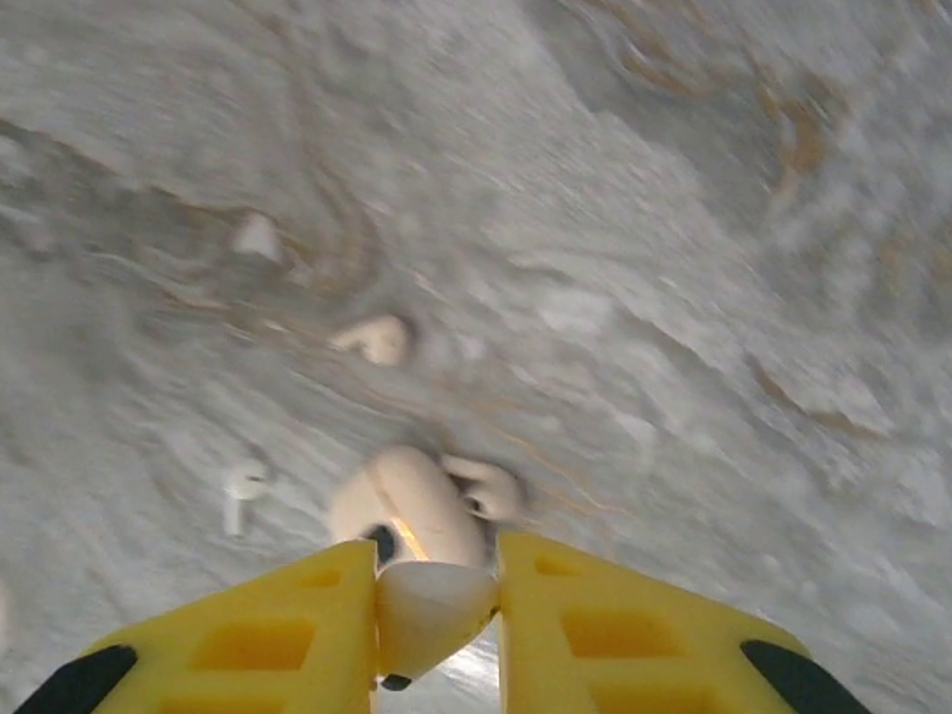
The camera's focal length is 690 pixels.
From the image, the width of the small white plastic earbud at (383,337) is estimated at 17 mm.
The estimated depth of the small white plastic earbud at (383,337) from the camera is 241 mm.
